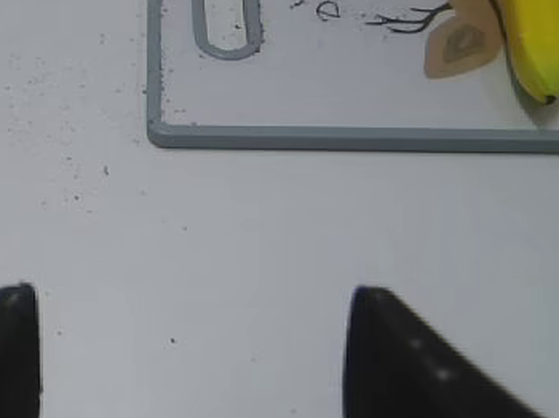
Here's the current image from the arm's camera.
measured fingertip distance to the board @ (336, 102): 32.4 cm
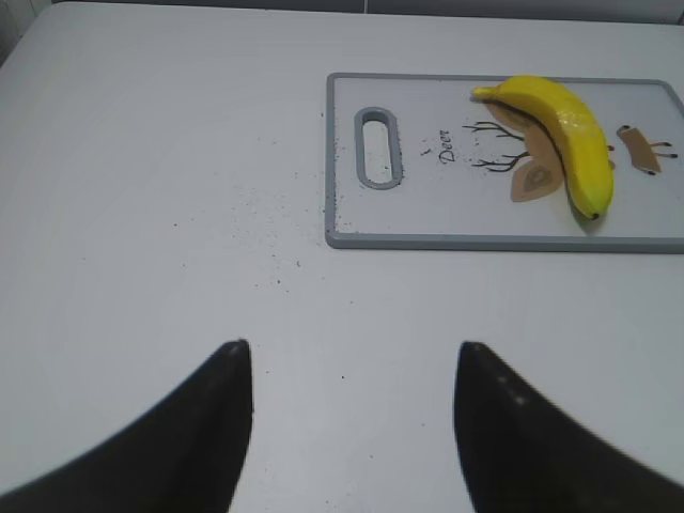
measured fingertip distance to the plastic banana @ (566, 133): 40.3 cm
